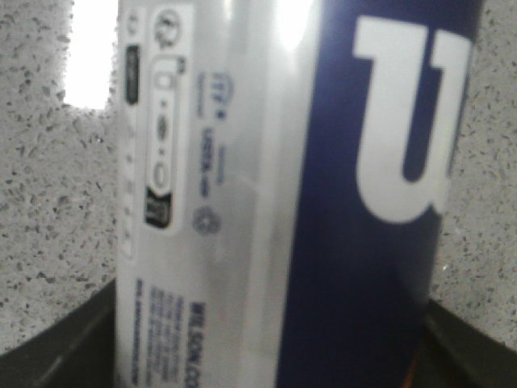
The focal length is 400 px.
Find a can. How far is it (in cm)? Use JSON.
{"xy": [287, 127], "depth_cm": 6.7}
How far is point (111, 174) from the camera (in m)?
0.135
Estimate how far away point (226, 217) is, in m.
0.073
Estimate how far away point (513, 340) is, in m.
0.185
